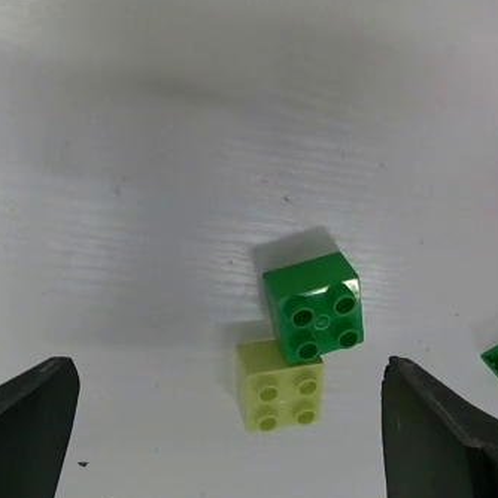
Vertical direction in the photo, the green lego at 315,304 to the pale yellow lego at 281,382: down.
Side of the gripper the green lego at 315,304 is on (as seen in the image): right
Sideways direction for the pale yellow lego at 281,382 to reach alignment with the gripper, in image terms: left.
